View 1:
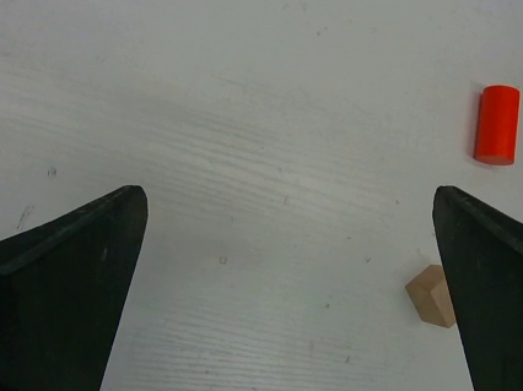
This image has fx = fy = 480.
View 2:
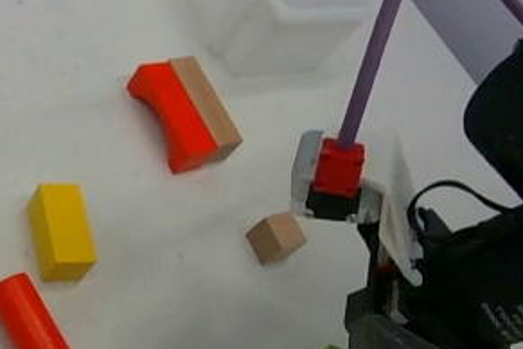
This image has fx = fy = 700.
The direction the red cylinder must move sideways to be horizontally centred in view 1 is left.
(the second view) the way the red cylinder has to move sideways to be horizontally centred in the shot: right.
